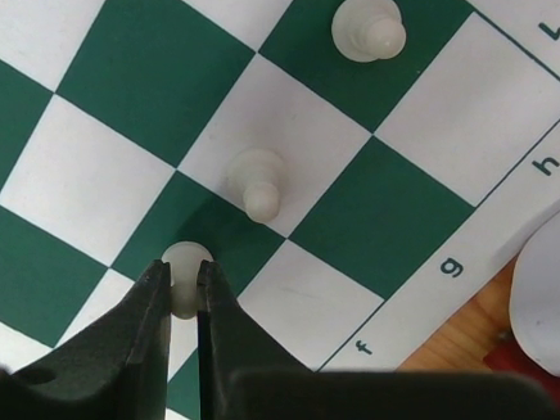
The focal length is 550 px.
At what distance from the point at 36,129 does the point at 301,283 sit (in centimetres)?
8.6

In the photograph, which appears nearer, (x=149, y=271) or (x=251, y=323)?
(x=251, y=323)

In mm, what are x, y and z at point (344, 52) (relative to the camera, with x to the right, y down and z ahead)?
(15, -37, 133)

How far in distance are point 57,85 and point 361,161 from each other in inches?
3.19

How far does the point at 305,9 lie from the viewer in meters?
0.13

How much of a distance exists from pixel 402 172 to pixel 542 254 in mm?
43

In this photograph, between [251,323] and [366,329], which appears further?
[366,329]

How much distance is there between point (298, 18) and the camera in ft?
0.43

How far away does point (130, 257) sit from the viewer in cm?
15.6

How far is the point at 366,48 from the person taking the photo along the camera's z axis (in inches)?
4.70

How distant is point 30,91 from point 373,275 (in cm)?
10.7

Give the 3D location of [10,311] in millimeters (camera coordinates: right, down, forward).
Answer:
(-82, 31, 160)

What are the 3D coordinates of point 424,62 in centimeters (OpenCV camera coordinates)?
(3.5, -3.6, 14.0)

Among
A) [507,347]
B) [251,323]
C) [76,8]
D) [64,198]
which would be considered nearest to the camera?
[251,323]

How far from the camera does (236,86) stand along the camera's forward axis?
0.452ft

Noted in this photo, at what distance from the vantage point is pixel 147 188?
0.15m

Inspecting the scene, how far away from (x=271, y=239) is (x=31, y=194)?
0.07 meters

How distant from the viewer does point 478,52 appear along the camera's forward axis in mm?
140

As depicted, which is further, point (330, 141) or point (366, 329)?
point (366, 329)

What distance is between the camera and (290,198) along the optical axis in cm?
15.2

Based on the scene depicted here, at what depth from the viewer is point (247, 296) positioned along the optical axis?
0.541ft

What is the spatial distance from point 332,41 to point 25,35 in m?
0.07

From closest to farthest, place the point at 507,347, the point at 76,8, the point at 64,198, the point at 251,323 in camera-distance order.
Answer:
the point at 251,323
the point at 76,8
the point at 64,198
the point at 507,347
